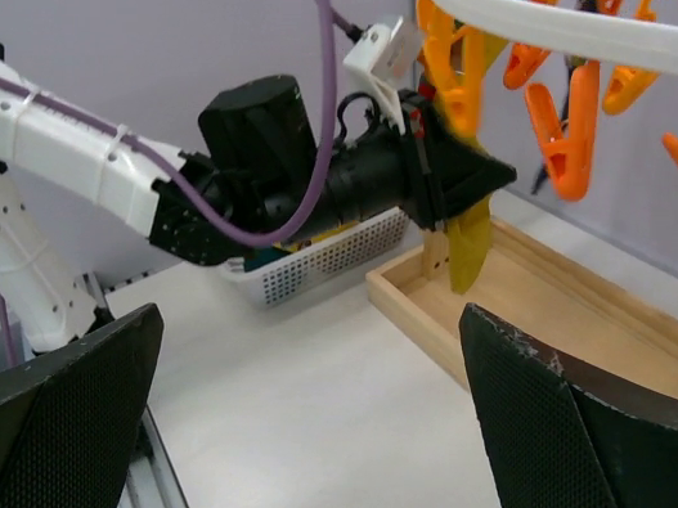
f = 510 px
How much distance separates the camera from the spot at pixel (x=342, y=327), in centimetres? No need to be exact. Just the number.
71
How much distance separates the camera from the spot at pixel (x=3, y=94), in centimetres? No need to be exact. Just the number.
36
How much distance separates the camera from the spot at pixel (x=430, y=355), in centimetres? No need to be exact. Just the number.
65
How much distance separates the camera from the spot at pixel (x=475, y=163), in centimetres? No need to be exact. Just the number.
41
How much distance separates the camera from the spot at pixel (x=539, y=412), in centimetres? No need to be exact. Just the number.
10
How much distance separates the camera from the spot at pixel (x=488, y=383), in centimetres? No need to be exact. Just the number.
13
